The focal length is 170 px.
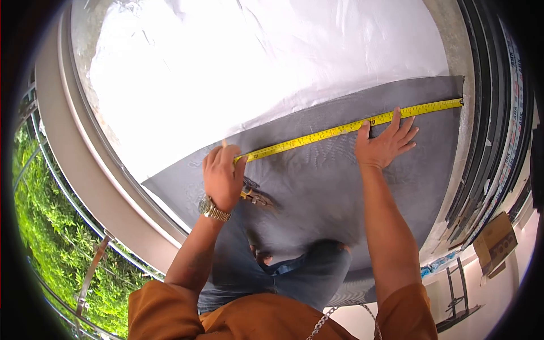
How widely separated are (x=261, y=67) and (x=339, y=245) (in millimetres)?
680

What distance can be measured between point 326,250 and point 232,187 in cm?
50.9

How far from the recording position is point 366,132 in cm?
34.2

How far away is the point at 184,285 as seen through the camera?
277mm

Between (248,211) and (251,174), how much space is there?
21.4cm

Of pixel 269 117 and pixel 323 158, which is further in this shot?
pixel 323 158

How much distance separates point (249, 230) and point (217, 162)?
0.418 meters

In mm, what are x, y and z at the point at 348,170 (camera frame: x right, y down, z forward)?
(189, 5, 447)

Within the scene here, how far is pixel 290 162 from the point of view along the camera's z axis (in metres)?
0.462

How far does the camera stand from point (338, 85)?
0.987ft

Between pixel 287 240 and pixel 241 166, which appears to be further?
pixel 287 240

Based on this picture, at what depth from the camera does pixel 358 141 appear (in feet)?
1.186

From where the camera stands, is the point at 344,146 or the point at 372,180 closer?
the point at 372,180

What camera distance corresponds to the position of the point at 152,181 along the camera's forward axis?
2.058ft

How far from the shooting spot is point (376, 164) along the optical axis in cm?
37.1

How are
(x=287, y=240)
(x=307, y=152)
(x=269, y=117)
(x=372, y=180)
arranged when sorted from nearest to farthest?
(x=372, y=180) → (x=269, y=117) → (x=307, y=152) → (x=287, y=240)

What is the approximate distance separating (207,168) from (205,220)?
0.112 meters

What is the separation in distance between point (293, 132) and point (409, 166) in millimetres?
357

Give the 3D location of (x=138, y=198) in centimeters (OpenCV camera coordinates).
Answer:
(-74.5, 15.8, 68.4)

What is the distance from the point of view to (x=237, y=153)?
1.188 feet

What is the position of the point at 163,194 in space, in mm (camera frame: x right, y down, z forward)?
(-547, 123, 683)

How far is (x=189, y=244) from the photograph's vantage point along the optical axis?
0.300 meters

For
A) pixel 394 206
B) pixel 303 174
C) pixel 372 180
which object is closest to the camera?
pixel 394 206
